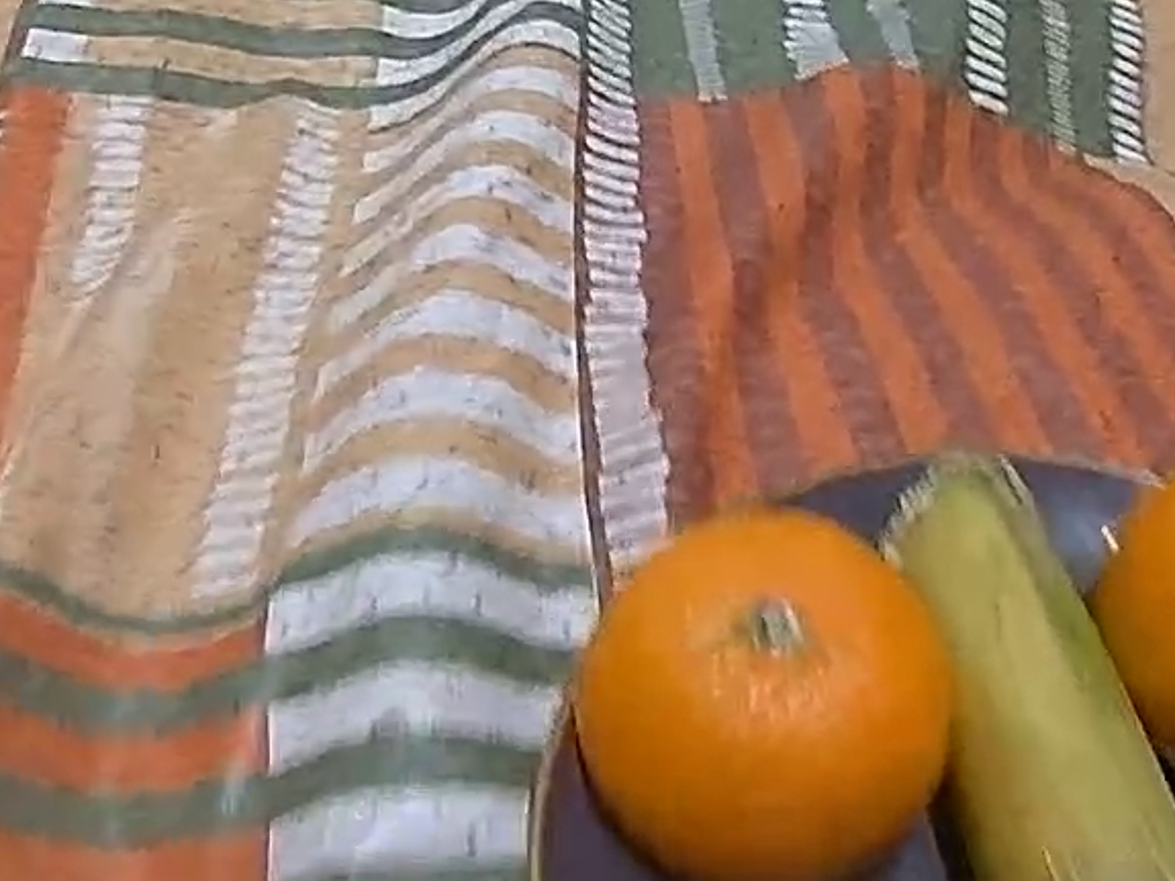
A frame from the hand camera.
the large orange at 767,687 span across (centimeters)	6
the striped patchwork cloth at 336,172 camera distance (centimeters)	34
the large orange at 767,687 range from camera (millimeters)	192
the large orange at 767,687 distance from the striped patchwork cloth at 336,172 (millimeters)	235
